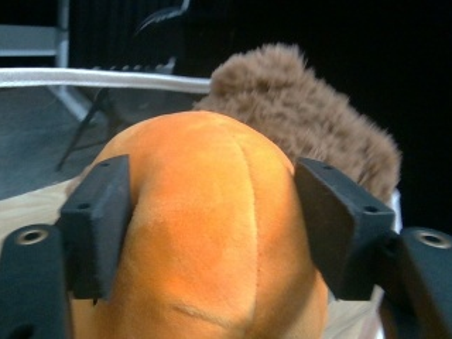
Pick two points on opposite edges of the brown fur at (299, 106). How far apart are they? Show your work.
Actual size ≈ 13.1 cm
Edge pixels: (221, 65), (398, 159)
Apparent size = √((398 − 221)² + (159 − 65)²) = 200 px
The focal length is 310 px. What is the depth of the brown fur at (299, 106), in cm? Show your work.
Depth = focal length × actual size ÷ apparent size = 310 × 13.1 ÷ 200 = 20.3 cm
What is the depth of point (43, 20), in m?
1.63
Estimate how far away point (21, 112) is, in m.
1.61
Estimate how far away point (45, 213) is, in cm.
36.6
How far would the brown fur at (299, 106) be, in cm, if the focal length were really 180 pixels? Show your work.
Depth = focal length × actual size ÷ apparent size = 180 × 13.1 ÷ 200 = 11.8 cm
